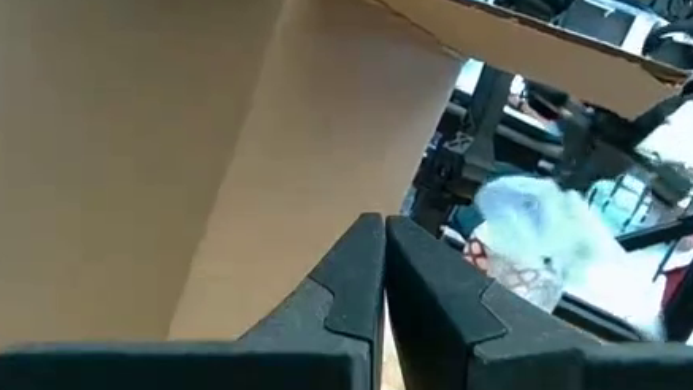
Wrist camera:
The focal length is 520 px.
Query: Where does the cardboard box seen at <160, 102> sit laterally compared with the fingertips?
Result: 3.6 inches left
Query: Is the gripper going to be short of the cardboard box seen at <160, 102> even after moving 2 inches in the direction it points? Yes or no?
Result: Yes
